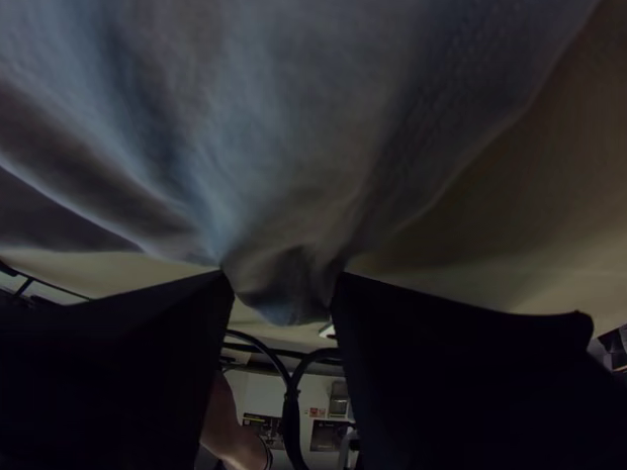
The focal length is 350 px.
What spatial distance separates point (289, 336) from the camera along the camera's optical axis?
234 mm

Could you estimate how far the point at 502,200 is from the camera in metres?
0.067

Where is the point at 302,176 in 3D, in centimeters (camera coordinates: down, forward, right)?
(-1.0, 6.2, -0.2)

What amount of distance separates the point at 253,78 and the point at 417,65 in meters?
0.023

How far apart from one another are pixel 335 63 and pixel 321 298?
76mm

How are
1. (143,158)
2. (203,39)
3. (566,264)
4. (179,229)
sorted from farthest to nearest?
(566,264), (179,229), (143,158), (203,39)

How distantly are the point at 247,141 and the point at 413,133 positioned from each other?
2.7 centimetres

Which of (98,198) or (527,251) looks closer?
(98,198)

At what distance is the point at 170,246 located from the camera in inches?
3.65

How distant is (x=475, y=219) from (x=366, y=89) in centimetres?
4.4

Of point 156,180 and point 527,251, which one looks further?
point 527,251

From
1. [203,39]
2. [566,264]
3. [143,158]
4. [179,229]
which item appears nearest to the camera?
[203,39]

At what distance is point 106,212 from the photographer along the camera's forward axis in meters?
0.079

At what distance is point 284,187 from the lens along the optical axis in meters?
0.065

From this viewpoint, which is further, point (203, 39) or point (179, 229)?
point (179, 229)

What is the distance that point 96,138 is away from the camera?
0.186 feet

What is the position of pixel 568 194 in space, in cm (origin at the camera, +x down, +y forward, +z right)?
(-0.7, 7.0, 6.4)

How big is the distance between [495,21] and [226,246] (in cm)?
7.6

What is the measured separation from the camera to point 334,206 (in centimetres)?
7.0

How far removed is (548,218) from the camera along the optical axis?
3.16 inches

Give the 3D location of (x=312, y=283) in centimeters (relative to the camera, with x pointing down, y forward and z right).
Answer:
(1.4, 9.9, 0.0)

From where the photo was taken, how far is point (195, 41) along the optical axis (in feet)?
0.129
